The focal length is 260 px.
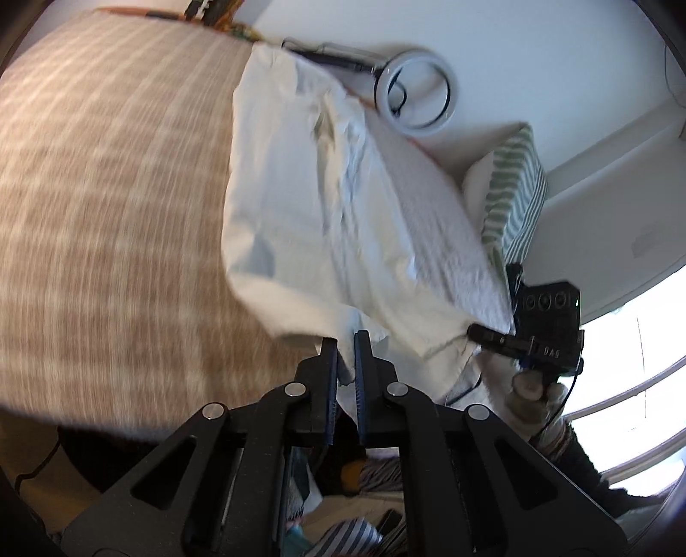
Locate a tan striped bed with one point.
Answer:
(107, 193)

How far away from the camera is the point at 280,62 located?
1.042ft

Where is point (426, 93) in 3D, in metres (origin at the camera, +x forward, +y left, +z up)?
(0.581, -0.239, 0.499)

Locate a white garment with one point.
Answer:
[343, 206]

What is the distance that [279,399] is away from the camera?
0.234 feet

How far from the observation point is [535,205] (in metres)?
0.969

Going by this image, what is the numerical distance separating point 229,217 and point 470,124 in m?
0.857

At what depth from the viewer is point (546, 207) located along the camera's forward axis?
3.670 ft

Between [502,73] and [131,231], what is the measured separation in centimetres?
88.8

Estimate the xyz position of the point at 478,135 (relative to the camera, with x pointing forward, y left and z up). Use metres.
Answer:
(0.741, -0.482, 0.481)

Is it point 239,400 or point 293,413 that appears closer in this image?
point 293,413

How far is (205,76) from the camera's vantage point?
22.6 centimetres

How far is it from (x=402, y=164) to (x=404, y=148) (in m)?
0.113

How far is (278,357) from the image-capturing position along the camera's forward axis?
0.170m

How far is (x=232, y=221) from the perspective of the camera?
174 mm

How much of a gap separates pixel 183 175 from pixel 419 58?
0.604 metres

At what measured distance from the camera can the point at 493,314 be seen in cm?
58.7

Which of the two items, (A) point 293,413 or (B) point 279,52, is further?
(B) point 279,52

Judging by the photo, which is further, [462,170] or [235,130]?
[462,170]
